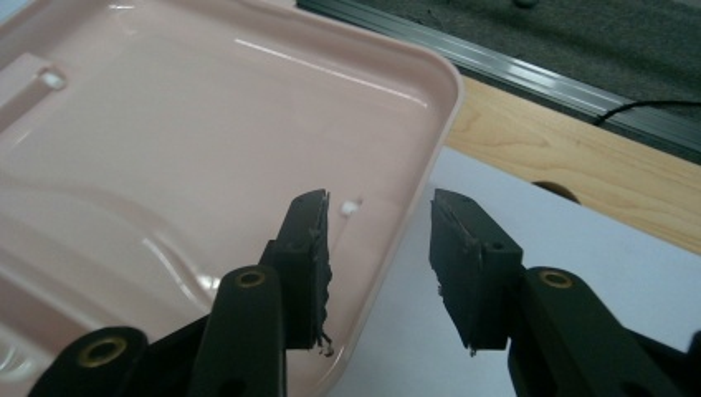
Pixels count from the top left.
quick q: the metal floor rail @ <496, 57> farther from cam than the wooden table @ <579, 156>?
Yes
What's the depth of pixel <301, 179> in this frame, in centimetres? Roughly is fine.
16
How far does the camera sit from pixel <495, 52>, in centimetres? Roughly is fine.
108
Is the distance from the camera to pixel <660, 52> greater than the distance to pixel <452, 209>?
Yes
how far between the metal floor rail @ <496, 57> and the wooden table @ <579, 156>
Answer in centimetres. Roughly is fine.
94
distance from camera to pixel <356, 353>, in centimetres? Roughly is fine.
21
is pixel <372, 200> further away than 30 cm from cam
No
